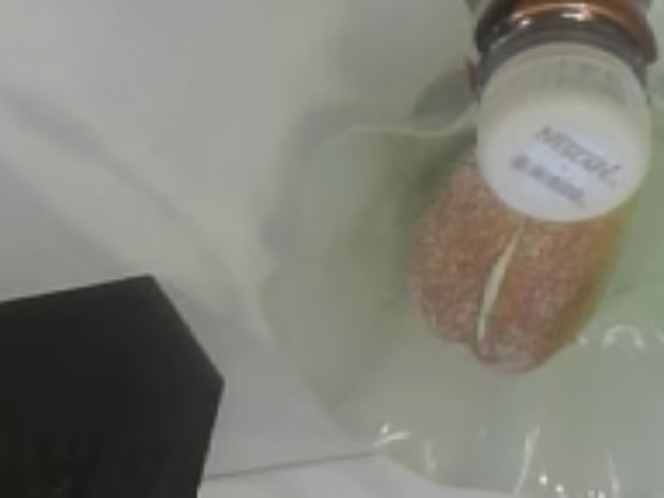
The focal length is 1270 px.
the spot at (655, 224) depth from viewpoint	46 cm
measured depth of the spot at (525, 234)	39 cm
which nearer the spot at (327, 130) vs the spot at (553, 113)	The spot at (553, 113)
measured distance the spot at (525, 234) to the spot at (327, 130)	9 cm
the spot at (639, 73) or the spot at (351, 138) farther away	The spot at (351, 138)
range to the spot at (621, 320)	49 cm
